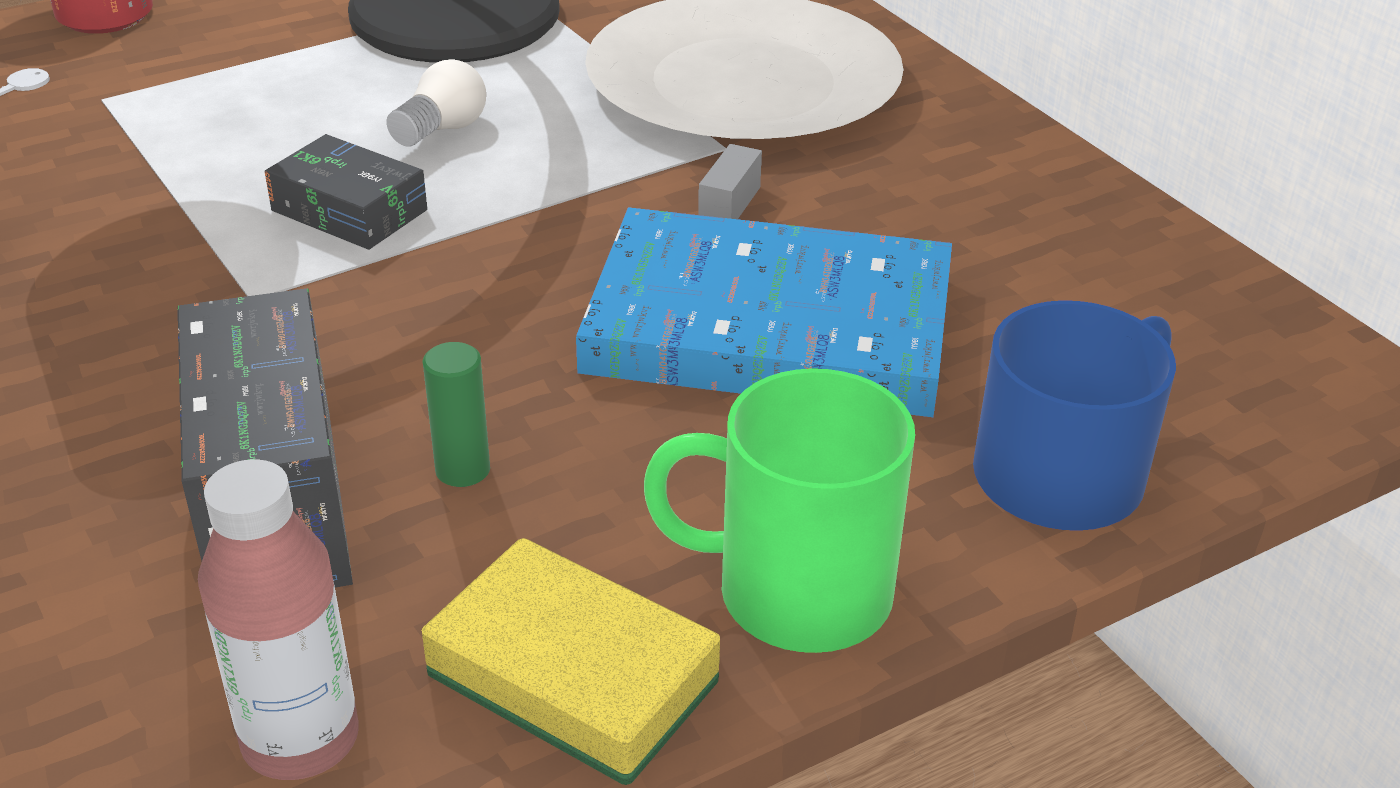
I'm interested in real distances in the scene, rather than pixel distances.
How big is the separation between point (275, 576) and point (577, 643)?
14.0 centimetres

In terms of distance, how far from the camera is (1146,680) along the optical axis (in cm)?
149.8

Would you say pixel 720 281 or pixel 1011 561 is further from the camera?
pixel 720 281

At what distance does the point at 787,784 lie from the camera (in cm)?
140.1

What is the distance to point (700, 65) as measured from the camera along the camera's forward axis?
1139mm

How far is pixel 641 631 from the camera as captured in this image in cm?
67.8

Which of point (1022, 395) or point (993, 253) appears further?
point (993, 253)

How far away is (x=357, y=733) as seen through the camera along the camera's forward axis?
0.67m

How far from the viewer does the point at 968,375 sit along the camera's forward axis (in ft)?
2.85

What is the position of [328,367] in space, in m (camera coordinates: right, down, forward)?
(-0.202, -0.014, 0.866)

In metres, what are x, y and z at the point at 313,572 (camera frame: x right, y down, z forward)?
(-0.146, 0.067, 0.601)

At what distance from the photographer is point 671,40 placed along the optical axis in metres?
1.16

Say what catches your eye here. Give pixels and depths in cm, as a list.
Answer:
- block (730, 183): 97.1 cm
- box (259, 408): 71.3 cm

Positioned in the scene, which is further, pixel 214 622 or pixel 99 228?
pixel 99 228

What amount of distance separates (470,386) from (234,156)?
1.228ft

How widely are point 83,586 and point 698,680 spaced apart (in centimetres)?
29.2

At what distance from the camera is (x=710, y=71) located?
3.715 ft

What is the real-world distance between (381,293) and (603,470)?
0.20 meters
